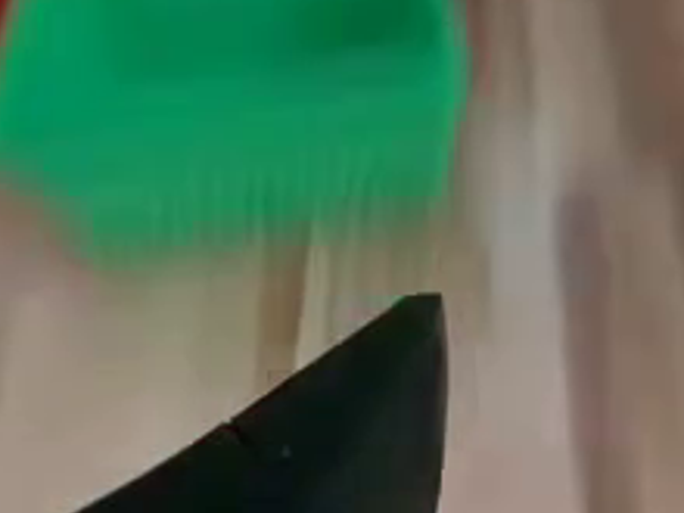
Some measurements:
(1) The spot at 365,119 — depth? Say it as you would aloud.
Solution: thirty-three centimetres
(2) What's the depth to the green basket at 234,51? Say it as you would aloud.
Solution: forty-two centimetres
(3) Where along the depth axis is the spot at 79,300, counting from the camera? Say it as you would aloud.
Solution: thirty-eight centimetres
